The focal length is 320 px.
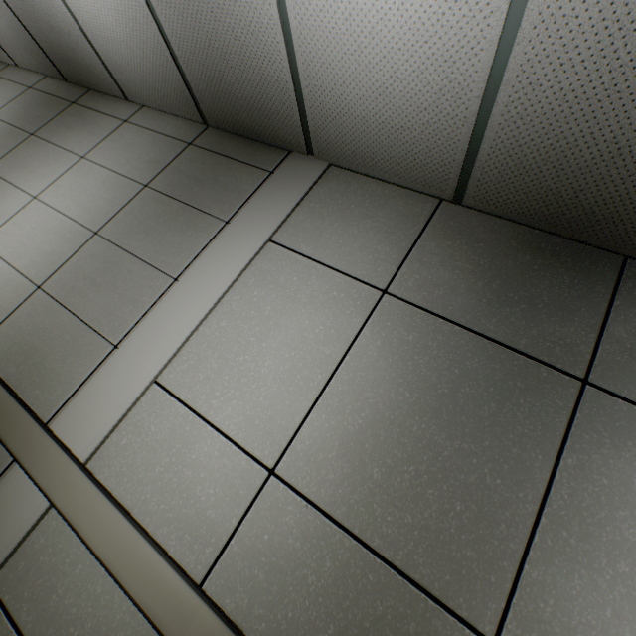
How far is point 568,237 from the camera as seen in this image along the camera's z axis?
5.21 ft

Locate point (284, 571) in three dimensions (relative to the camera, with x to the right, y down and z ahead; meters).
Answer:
(-0.12, 0.95, 1.19)

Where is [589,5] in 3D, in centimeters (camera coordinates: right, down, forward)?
(82, -94, 96)

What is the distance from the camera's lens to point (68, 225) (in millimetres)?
2260

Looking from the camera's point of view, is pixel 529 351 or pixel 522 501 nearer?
pixel 522 501

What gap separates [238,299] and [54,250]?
145 cm

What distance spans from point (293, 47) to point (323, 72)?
19cm

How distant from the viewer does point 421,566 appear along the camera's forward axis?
3.73 ft

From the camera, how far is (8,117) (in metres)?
3.11

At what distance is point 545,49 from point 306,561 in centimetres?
201

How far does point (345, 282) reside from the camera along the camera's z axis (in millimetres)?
1707

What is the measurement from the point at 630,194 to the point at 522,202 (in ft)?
1.28

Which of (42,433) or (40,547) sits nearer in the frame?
(40,547)

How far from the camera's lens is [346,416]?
4.60ft

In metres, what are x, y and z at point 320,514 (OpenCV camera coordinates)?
(0.01, 0.78, 1.26)

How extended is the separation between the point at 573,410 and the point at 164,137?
317 cm

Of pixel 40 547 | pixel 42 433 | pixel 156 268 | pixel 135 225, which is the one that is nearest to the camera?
pixel 40 547

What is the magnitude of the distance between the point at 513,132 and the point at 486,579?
1725mm

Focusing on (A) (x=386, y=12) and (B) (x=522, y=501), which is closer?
(B) (x=522, y=501)

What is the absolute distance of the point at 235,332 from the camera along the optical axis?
1.68 meters

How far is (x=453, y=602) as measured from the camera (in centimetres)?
108

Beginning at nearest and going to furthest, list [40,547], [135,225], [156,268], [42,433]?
[40,547] → [42,433] → [156,268] → [135,225]

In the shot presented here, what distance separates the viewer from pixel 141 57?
2.28m
